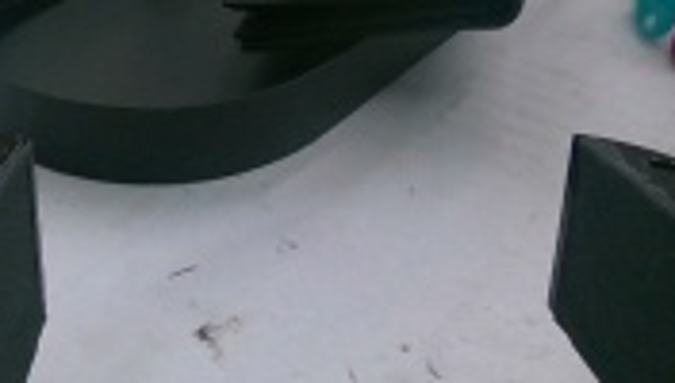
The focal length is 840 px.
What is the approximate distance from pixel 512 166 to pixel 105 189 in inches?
5.20

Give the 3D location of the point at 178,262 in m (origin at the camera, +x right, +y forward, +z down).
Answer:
(-0.046, 0.235, 0.020)

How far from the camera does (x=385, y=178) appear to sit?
27.2 centimetres

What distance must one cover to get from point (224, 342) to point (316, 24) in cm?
11.7

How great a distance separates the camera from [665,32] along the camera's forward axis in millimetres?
348

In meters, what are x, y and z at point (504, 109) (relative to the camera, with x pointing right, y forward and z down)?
(0.058, 0.305, -0.029)

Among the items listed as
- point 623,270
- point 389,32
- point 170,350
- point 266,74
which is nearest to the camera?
point 623,270

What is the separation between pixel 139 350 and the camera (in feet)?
0.693

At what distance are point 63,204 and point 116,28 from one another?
0.103 m

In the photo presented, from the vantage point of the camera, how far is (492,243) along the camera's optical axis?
0.254 m

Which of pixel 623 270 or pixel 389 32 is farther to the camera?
pixel 389 32

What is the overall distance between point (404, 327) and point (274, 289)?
37mm

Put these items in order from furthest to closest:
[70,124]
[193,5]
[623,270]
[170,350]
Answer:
[193,5]
[70,124]
[170,350]
[623,270]

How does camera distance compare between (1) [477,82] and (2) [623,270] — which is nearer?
(2) [623,270]

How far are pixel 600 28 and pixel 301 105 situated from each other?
0.501 feet

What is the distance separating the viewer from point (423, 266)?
244 millimetres

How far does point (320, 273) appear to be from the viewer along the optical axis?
9.36 inches

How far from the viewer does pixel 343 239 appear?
9.81 inches

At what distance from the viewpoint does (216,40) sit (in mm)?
323

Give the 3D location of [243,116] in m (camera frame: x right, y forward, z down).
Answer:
(-0.029, 0.251, -0.023)

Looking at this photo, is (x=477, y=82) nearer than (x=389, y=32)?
No

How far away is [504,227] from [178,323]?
103 mm

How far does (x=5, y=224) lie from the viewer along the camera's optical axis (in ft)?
0.293
